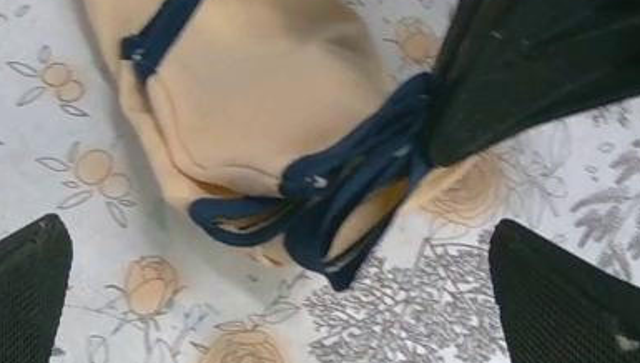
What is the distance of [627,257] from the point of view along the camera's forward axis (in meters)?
0.27

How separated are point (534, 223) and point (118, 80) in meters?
0.16

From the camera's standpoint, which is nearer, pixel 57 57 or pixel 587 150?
pixel 57 57

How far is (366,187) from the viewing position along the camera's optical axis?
0.20 m

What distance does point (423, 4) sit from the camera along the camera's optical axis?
29.2 cm

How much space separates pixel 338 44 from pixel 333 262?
79 millimetres

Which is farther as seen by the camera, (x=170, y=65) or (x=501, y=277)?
(x=170, y=65)

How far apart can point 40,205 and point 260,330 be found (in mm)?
81

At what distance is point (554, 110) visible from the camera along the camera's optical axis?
0.664ft

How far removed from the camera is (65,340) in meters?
0.21

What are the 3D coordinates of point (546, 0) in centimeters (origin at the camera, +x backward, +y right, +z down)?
(-17.8, 5.6, -4.5)

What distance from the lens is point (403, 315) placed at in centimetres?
24.4

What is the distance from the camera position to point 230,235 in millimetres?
207

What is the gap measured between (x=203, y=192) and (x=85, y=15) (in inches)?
3.51

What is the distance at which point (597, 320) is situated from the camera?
0.336ft

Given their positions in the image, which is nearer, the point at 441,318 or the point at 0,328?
the point at 0,328

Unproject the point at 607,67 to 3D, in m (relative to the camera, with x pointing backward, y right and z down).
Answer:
(-0.198, 0.079, -0.032)

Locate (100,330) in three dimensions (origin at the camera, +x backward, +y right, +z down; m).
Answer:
(-0.218, -0.067, 0.045)

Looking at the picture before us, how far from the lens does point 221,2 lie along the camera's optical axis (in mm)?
240

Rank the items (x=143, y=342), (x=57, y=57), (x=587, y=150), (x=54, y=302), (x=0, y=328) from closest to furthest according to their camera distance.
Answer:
(x=0, y=328), (x=54, y=302), (x=143, y=342), (x=57, y=57), (x=587, y=150)

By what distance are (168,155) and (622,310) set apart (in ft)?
0.47

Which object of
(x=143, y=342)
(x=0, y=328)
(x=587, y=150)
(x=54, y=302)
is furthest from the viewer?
(x=587, y=150)

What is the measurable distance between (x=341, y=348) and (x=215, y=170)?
0.07 metres
